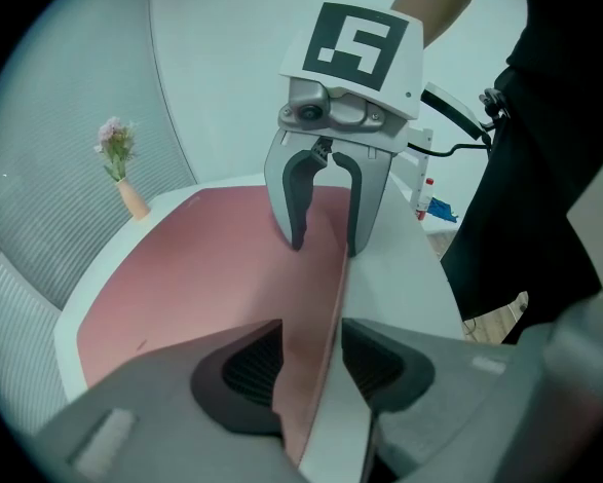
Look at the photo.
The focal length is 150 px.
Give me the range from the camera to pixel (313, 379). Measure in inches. 3.8 inches.
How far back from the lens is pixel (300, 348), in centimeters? 10.7 centimeters.
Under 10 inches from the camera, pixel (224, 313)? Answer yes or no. Yes.
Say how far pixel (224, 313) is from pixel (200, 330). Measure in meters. 0.030 meters.
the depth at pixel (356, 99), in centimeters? 9.0 centimeters.
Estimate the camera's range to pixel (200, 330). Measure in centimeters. 11.9 centimeters.
